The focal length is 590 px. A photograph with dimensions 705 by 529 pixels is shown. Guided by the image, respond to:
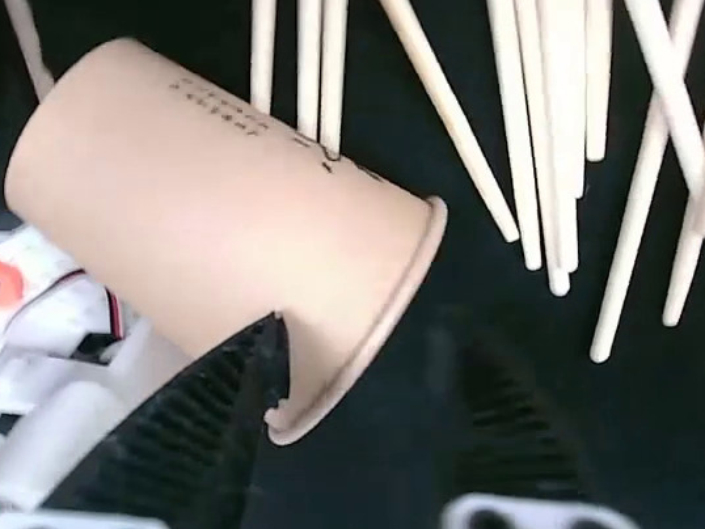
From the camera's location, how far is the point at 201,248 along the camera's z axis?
0.145 meters

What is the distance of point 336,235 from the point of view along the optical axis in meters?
0.144

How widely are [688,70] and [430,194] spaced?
0.073 m

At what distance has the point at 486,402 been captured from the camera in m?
0.104

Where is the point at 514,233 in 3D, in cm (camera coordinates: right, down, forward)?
(4.9, -0.9, 18.5)

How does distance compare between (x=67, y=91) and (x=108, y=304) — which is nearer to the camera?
(x=67, y=91)

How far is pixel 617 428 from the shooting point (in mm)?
227

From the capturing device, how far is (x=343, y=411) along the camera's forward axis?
23.6 centimetres

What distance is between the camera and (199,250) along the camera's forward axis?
0.476 ft

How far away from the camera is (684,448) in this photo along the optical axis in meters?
0.230

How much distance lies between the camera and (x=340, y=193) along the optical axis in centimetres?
14.9

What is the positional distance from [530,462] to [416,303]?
114 millimetres

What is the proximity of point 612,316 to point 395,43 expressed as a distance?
111mm

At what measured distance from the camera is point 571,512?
8.1 centimetres

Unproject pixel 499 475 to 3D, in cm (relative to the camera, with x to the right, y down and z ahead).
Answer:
(2.1, 3.1, 8.9)

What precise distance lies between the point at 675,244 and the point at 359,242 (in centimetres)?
10.3

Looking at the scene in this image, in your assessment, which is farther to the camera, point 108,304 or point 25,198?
point 108,304

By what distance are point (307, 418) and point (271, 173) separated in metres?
0.062

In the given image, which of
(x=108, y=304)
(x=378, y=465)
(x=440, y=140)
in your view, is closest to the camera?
(x=440, y=140)

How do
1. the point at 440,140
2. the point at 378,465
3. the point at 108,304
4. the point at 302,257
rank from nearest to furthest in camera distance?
the point at 302,257 → the point at 440,140 → the point at 108,304 → the point at 378,465

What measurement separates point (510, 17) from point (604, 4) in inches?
0.88

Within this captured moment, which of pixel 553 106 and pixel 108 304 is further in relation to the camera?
pixel 108 304

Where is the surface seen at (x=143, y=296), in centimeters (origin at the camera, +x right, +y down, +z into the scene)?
(-5.6, 0.9, 15.7)
